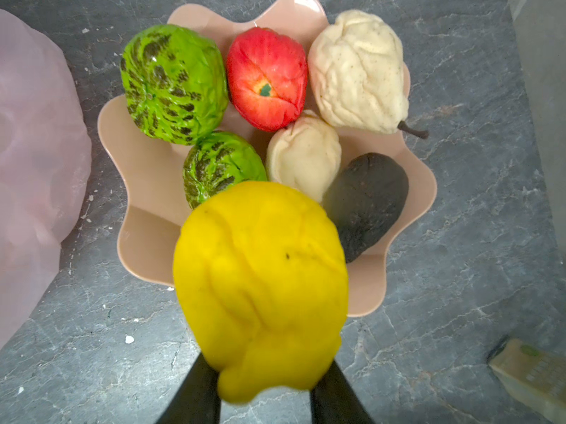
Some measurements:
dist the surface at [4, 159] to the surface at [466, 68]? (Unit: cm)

44.0

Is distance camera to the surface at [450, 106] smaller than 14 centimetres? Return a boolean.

false

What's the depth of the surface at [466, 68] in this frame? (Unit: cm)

29.2

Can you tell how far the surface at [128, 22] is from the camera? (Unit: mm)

238

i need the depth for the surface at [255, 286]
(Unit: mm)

66

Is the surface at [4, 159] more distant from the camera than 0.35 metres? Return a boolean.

false

